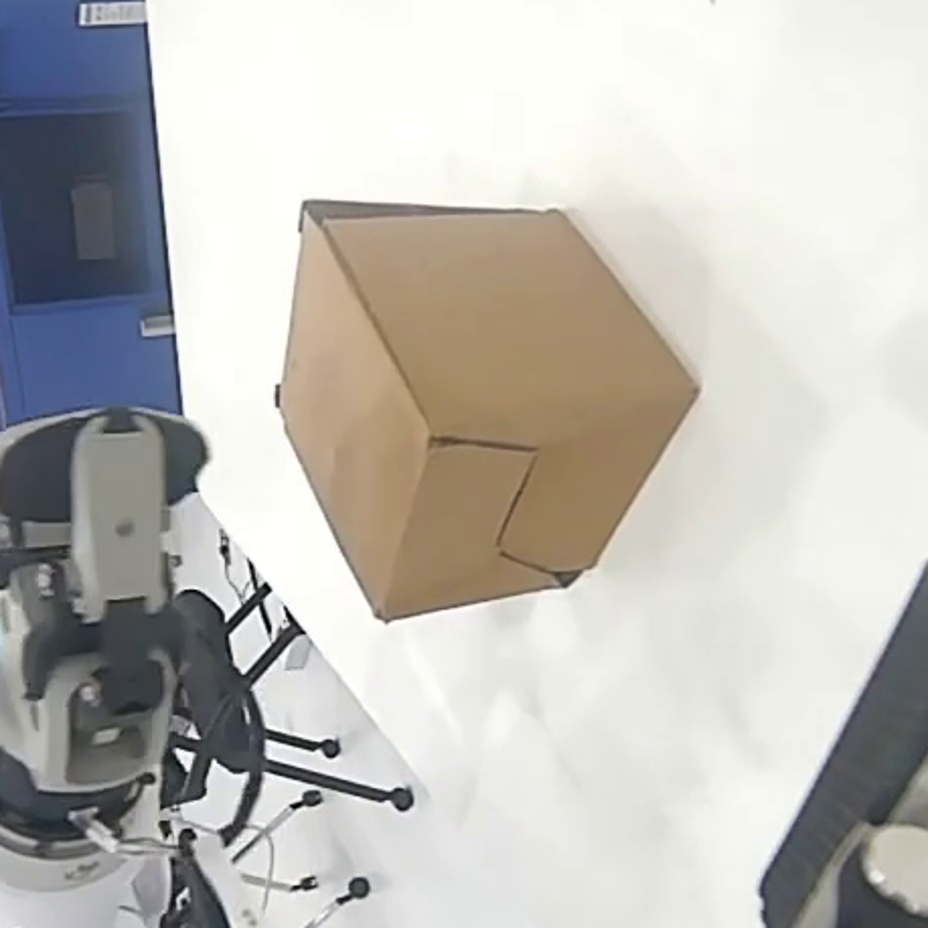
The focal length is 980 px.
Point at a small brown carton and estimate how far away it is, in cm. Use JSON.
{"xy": [479, 402], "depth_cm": 24.6}
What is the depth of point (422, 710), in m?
0.454
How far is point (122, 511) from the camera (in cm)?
25.7
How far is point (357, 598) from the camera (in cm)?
50.5
